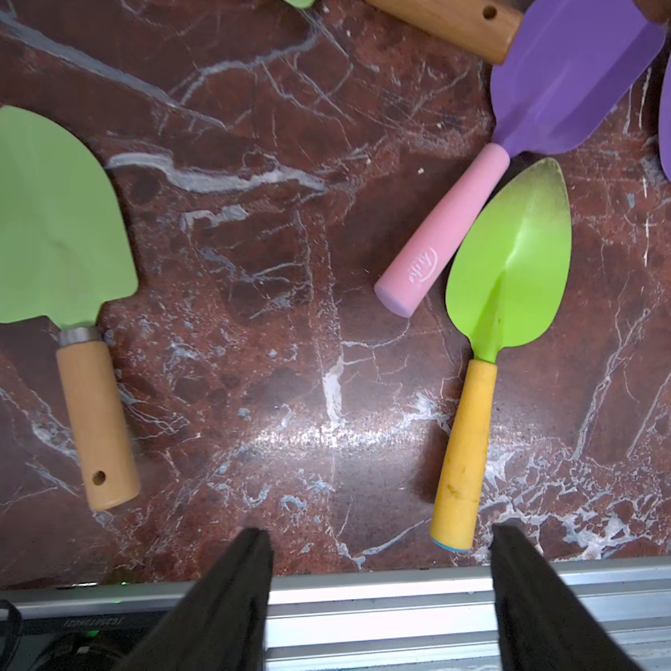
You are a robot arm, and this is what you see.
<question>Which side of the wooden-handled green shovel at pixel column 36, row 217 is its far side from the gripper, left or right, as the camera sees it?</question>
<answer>Left</answer>
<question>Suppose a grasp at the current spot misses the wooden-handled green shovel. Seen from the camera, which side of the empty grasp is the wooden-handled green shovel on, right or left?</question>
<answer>Left</answer>
